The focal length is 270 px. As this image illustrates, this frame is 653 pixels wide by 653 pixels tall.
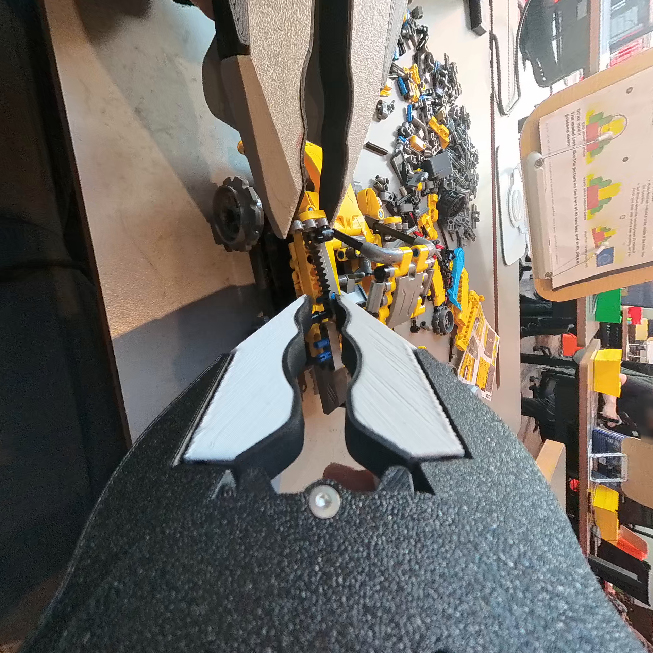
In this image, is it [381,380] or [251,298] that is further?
[251,298]

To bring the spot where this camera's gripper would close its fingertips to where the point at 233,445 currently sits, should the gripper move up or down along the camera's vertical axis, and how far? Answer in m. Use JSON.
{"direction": "down", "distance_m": 0.042}

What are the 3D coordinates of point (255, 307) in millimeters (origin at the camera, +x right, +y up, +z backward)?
(-49, 13, -190)

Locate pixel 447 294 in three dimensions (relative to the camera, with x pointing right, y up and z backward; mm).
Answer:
(167, 44, -379)

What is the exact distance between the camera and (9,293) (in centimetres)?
17.0

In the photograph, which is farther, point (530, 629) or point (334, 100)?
point (334, 100)

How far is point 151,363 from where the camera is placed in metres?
0.149

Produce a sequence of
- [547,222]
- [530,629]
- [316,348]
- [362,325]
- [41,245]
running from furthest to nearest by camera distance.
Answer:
[547,222]
[41,245]
[316,348]
[362,325]
[530,629]

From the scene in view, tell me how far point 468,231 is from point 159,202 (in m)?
0.414

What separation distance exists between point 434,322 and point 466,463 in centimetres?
31.4

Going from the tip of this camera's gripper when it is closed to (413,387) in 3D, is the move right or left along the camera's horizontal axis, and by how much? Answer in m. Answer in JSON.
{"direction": "right", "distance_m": 0.026}

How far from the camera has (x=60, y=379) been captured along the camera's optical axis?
18.4 cm

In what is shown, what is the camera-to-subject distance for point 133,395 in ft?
0.472

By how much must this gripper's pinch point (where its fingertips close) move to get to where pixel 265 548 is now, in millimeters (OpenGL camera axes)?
(-10, -51, 107)

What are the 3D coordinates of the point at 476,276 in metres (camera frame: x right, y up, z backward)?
(0.255, 0.085, -0.463)

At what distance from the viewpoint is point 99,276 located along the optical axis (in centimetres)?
13.3

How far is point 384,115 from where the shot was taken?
0.273 meters

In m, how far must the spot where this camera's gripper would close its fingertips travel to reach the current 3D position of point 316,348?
0.030

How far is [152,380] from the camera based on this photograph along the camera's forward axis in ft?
0.490

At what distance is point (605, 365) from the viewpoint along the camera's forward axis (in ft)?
4.970

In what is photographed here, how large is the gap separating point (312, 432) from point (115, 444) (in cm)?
14.5

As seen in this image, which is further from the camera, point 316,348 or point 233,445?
point 316,348

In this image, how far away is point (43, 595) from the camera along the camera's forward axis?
18.5 cm

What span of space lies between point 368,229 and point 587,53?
2.140 meters

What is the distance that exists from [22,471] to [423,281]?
27.4cm

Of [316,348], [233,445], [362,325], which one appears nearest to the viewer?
[233,445]

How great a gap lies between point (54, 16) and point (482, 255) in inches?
20.76
